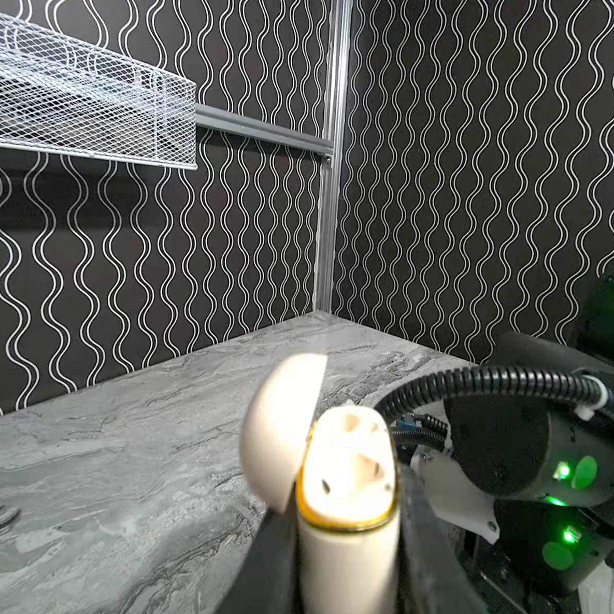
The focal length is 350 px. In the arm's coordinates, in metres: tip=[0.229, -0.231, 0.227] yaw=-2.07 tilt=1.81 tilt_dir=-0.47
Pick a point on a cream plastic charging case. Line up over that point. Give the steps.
Cream plastic charging case: at (345, 473)
Where the gripper would land: (351, 491)
Gap right in the image ≈ -0.002 m
Gap up in the image ≈ -0.018 m (measured in the arm's xy plane; from this camera angle, the point appears above the landing spot)
Image right, in the arm's axes = (cos(yaw), sin(yaw)) = (cos(-2.07), sin(-2.07)) = (-0.479, -0.878)
Image up, in the arm's axes = (-sin(yaw), cos(yaw)) = (0.878, -0.479)
Move = gap right × image right + gap up × image up = -0.002 × (-0.479, -0.878) + (-0.018) × (0.878, -0.479) = (-0.015, 0.010) m
New position = tip + move = (0.229, -0.231) + (-0.015, 0.010) = (0.214, -0.221) m
Length of the move = √((-0.015)² + 0.010²) = 0.018 m
Already lined up (within 0.02 m)? 0.018 < 0.02, so yes
